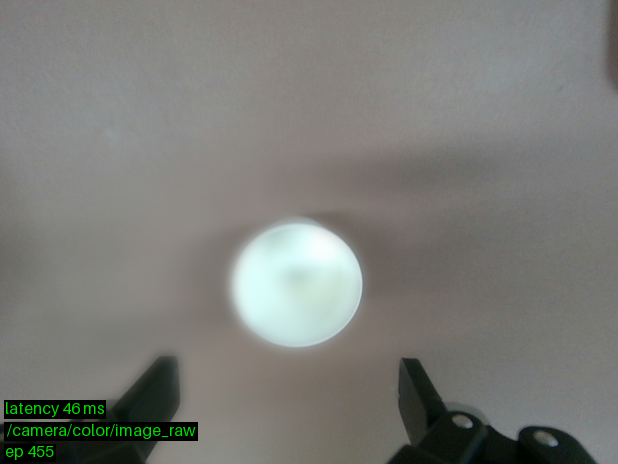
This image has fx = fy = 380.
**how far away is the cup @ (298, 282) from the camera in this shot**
12.1 inches

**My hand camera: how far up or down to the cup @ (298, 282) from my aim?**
up 0.5 inches

